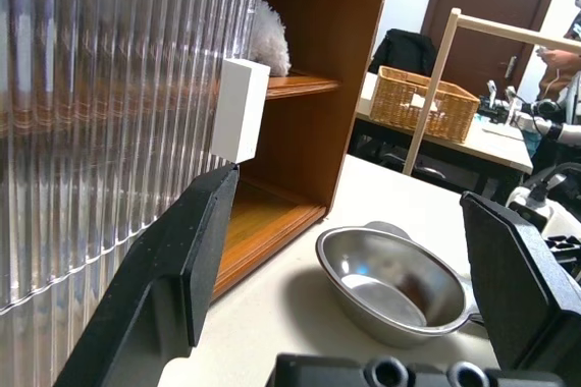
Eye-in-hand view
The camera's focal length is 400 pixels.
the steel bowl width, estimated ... 14.0 cm
